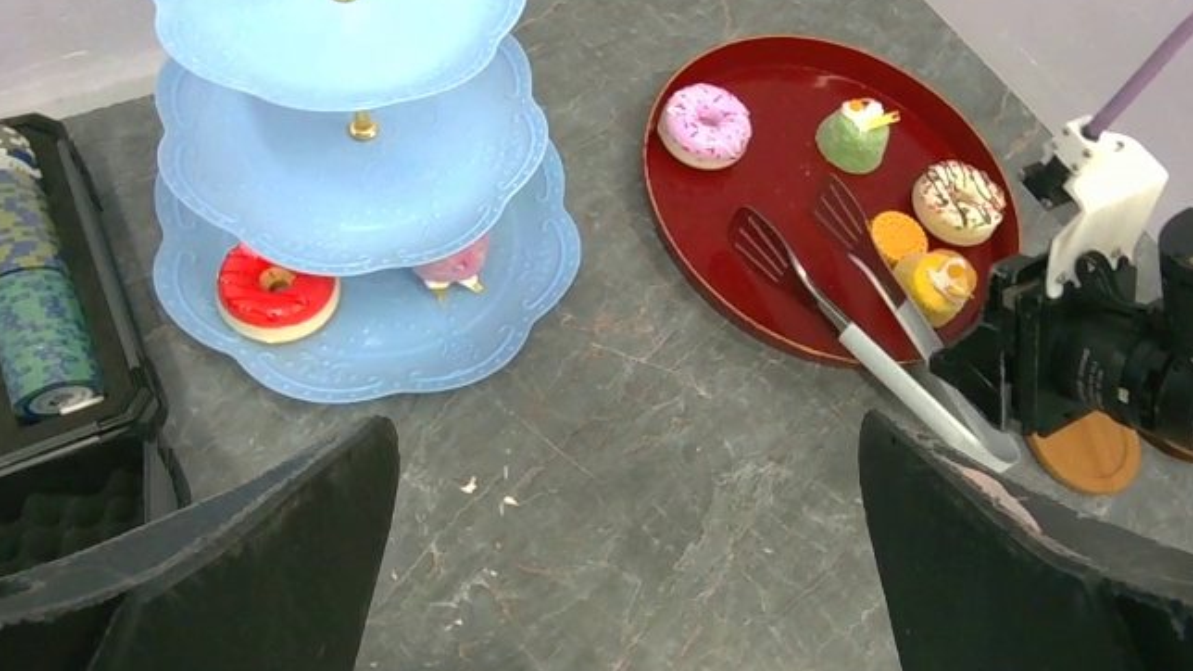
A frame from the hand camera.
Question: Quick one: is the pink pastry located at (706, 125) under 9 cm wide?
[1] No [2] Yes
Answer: 2

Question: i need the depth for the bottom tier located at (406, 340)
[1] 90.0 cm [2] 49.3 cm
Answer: 2

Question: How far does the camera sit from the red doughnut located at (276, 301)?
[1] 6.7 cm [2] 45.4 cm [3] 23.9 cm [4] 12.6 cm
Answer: 2

